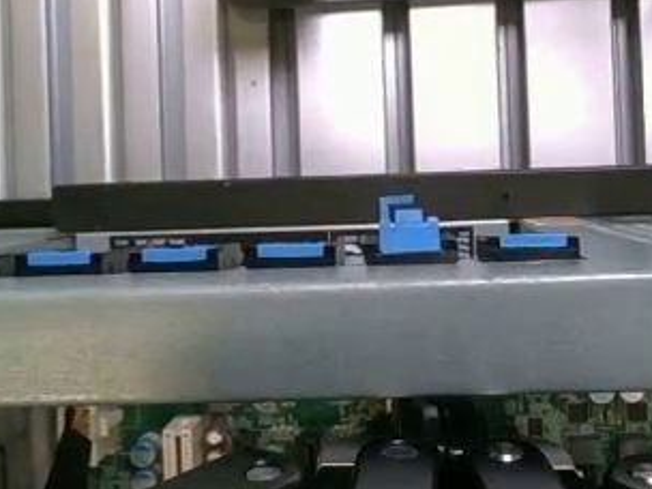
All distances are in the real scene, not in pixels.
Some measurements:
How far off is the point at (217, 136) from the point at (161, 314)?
About 177mm.

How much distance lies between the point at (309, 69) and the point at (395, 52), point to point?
I'd say 30mm.

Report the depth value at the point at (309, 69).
Its depth is about 289mm.

